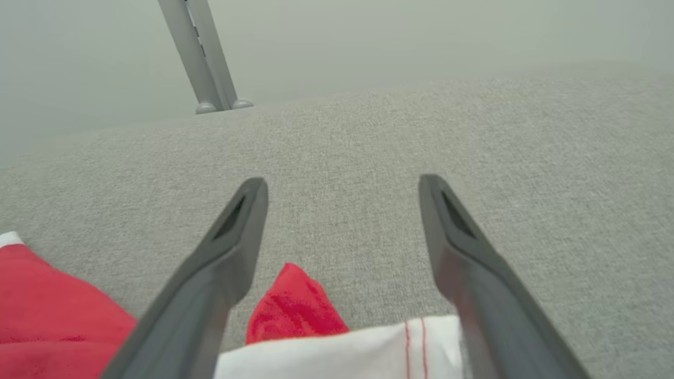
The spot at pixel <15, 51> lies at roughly 611mm from the camera.
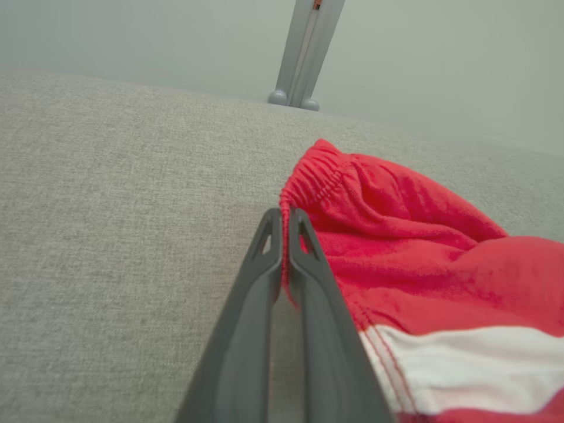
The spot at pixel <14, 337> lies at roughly 105mm from the camera.
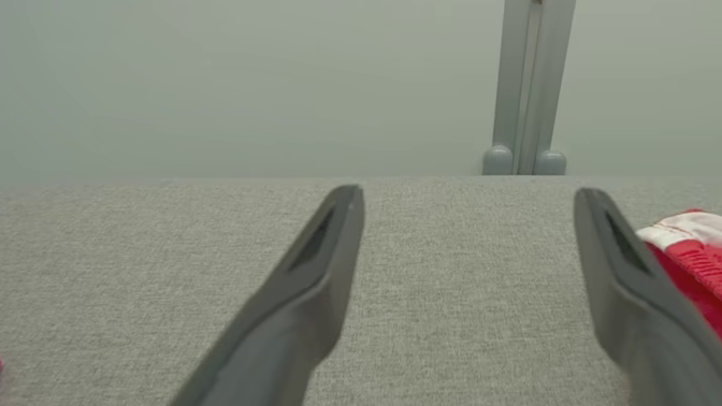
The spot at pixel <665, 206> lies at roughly 315mm from the camera.
